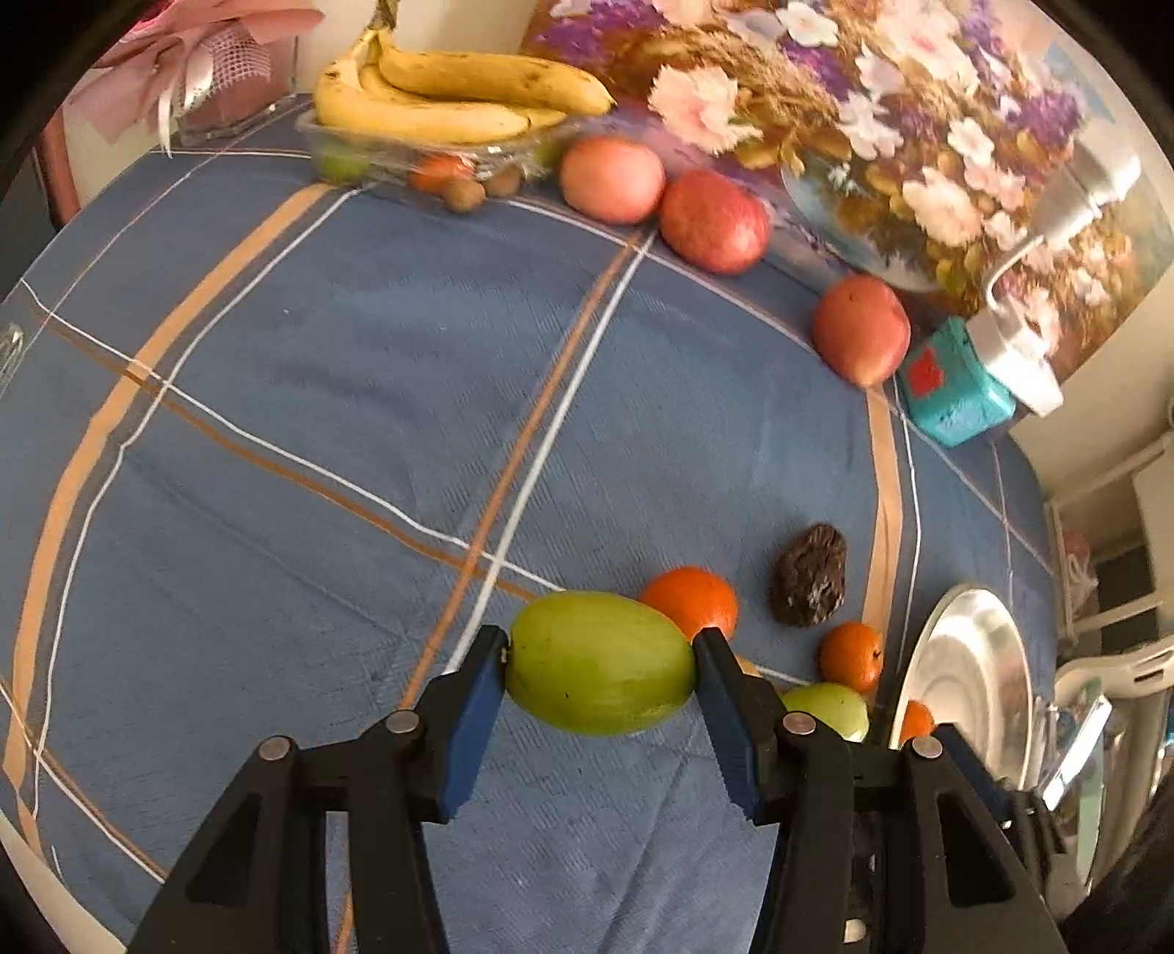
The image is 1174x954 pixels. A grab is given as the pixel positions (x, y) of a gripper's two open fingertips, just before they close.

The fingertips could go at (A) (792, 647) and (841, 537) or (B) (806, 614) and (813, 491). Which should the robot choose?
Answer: A

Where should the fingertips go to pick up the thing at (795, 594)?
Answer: [[745, 525], [852, 597]]

